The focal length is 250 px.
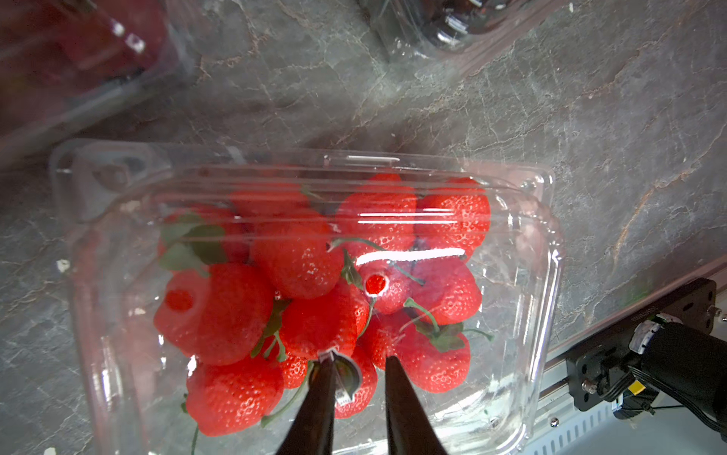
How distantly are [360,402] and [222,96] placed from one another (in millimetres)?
177

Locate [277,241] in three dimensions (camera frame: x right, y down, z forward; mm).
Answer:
(-36, 6, 110)

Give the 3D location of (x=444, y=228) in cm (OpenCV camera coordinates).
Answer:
(4.0, 0.1, 12.4)

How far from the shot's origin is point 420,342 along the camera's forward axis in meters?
0.138

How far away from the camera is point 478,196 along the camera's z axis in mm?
124

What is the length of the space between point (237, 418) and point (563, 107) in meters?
0.292

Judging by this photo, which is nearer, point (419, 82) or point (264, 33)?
point (264, 33)

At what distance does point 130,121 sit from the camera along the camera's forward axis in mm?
138

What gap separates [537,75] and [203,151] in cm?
24.0

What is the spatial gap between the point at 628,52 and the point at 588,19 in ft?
0.166

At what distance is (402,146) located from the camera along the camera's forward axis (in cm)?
17.9

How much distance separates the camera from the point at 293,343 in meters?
0.118

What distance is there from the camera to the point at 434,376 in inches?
5.41

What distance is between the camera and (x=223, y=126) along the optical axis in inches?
5.89

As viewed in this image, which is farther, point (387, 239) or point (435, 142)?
point (435, 142)

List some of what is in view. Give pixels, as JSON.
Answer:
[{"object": "small sticker", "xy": [347, 380]}]

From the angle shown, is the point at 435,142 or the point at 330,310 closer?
the point at 330,310

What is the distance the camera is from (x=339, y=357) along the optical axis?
0.383ft
